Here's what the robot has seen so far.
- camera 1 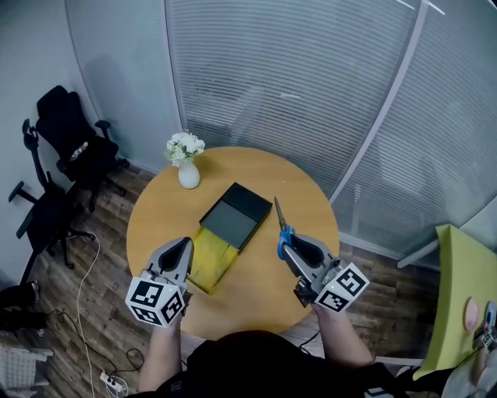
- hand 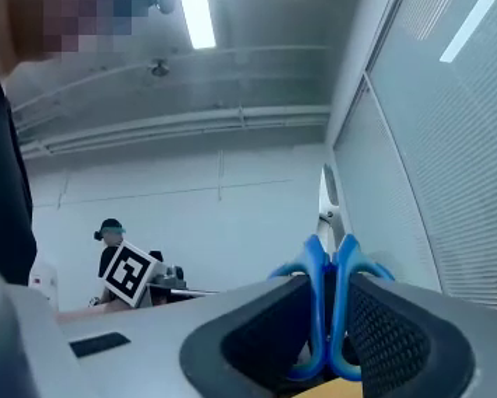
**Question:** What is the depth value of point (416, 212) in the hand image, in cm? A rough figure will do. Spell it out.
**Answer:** eighty-four centimetres

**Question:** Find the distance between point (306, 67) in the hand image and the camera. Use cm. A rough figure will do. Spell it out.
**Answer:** two hundred twenty centimetres

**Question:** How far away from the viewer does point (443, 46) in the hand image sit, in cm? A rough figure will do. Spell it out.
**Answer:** forty-seven centimetres

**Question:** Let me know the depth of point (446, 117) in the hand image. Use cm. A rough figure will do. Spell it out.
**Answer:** fifty-six centimetres

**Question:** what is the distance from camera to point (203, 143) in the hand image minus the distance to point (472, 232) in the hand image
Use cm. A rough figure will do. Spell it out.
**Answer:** two hundred twenty-six centimetres

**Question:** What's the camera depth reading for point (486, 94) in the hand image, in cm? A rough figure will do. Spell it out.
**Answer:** thirty-four centimetres

